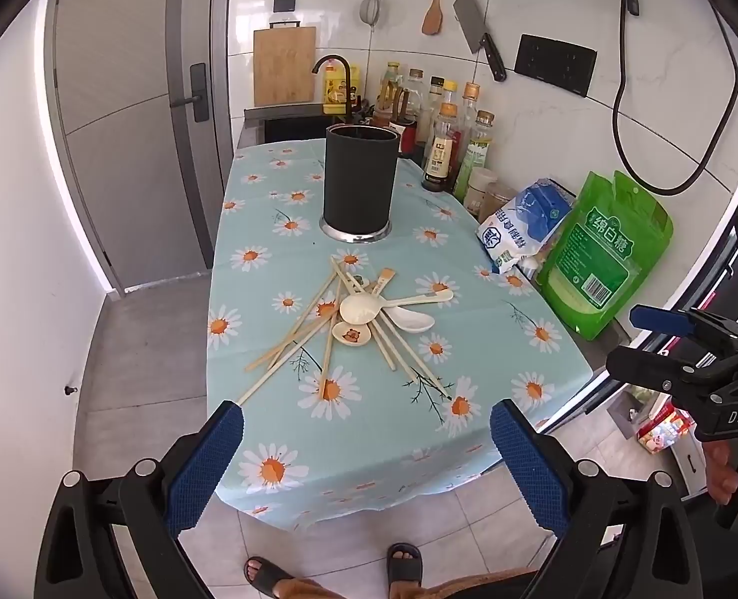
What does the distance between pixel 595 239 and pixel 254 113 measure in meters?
1.313

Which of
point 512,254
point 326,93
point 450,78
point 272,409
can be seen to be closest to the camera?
point 272,409

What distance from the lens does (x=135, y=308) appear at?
142.5cm

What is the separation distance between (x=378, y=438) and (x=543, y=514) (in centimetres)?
22.0

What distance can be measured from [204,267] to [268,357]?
1.577 metres

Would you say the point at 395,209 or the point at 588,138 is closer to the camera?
the point at 588,138

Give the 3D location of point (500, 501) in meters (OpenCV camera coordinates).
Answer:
(0.521, 0.787, 0.944)

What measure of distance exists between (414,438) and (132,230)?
1.714 m

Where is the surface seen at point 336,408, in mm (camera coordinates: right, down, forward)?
(-32, 105, 284)

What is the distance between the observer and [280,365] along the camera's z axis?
12.17 inches

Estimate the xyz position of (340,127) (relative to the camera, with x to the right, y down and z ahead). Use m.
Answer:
(-0.044, -0.266, 0.422)

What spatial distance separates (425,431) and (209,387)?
0.738 feet

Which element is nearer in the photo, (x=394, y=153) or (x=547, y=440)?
(x=547, y=440)

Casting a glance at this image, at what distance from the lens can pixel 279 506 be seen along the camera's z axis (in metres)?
0.262

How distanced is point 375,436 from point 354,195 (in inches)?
12.63

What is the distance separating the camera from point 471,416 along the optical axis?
287mm

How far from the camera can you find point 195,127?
1058 millimetres

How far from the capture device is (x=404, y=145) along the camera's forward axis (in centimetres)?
75.2

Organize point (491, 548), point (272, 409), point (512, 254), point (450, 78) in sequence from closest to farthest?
1. point (272, 409)
2. point (512, 254)
3. point (450, 78)
4. point (491, 548)

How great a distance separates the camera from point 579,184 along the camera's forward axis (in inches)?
14.96

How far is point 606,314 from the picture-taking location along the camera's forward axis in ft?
1.121

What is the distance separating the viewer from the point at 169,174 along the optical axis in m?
1.164

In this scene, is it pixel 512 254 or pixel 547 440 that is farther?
pixel 512 254
